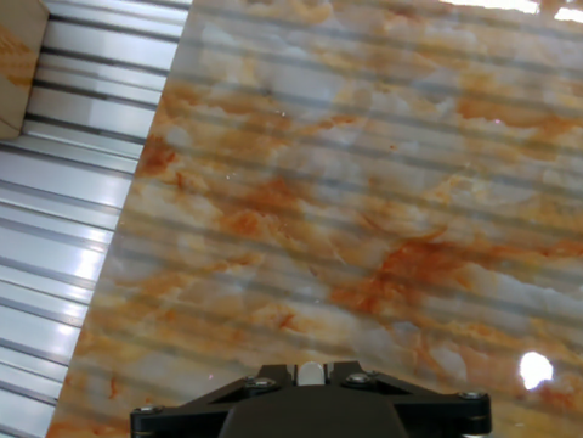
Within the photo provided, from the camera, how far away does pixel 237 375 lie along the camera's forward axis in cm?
53.6

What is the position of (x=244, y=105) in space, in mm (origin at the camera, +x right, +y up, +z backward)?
(-50, 122, -595)

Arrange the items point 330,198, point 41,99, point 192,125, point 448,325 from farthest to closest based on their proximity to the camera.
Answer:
point 41,99 → point 192,125 → point 330,198 → point 448,325

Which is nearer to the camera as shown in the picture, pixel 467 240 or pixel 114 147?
pixel 467 240

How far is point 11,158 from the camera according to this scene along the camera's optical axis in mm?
630

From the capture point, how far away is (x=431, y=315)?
516 mm

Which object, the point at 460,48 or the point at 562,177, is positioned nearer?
the point at 562,177

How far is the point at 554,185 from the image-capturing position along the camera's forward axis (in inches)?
20.53

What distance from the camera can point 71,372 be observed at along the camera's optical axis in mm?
566

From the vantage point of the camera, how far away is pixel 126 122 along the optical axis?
61.5 centimetres

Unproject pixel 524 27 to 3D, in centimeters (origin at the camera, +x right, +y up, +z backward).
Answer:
(23.9, 19.7, -55.9)

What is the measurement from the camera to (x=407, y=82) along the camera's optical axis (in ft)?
1.865

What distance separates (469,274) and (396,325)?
85mm

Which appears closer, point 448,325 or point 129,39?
point 448,325

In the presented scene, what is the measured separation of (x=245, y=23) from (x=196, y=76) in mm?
80

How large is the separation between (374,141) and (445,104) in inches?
3.19

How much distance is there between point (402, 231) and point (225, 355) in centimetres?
21.3

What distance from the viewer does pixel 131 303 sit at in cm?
57.0

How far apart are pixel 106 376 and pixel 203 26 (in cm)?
38.8

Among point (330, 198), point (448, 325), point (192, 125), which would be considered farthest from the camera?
point (192, 125)

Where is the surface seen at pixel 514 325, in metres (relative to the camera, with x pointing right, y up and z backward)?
(0.207, -0.099, -0.502)

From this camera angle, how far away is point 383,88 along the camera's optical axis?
57.2 centimetres

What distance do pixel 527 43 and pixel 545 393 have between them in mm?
344
